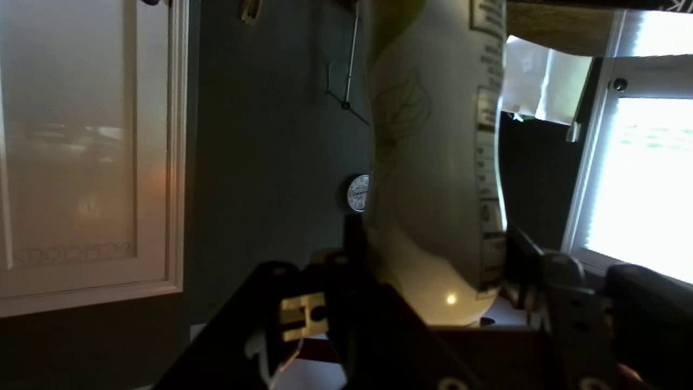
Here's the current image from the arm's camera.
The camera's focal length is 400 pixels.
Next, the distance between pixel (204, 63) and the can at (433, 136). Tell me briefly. They're about 183 centimetres apart.
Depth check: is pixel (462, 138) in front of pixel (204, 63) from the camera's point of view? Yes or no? yes
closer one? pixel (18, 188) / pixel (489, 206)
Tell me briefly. Pixel (489, 206), by the look of it.
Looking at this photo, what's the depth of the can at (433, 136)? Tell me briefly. The depth is 13 centimetres.
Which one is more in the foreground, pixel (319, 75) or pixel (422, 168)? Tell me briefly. I'd say pixel (422, 168).
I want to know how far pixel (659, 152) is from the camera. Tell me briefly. About 239 centimetres from the camera.
